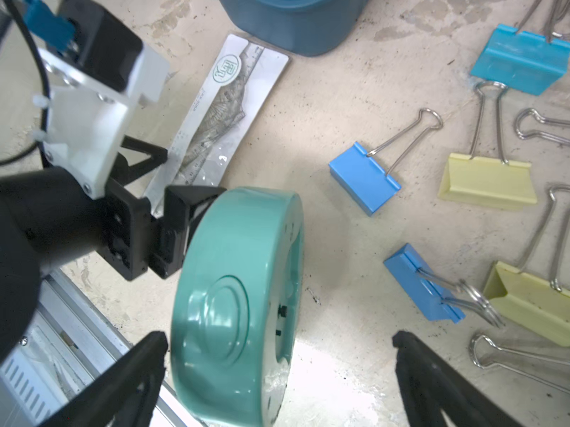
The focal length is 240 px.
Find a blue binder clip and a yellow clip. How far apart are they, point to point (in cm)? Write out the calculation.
Blue binder clip: at (370, 184), depth ≈ 19.0 cm
Yellow clip: at (484, 181), depth ≈ 17.0 cm
Gap in the image plane ≈ 7.4 cm
Depth gap = 19.0 - 17.0 = 2.0 cm
Distance = √(gap in the image plane² + depth gap²) = √(7.4² + 2.0²) = 7.7 cm
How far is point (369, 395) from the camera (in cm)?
18.5
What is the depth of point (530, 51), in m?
0.174
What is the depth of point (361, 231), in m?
0.205
